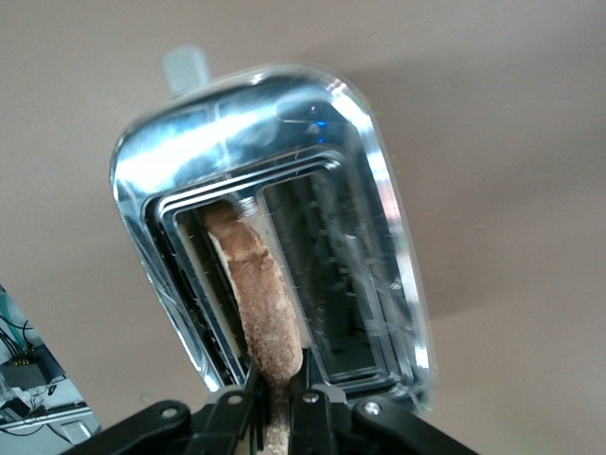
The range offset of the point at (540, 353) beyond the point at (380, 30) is 4.2 inches.
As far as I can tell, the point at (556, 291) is 15.8 inches from the camera.
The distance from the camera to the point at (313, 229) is 8.7 inches.
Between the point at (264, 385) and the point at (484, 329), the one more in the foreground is the point at (264, 385).
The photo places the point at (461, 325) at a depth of 16.8 inches.
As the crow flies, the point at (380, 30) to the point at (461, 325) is 12.9 inches.
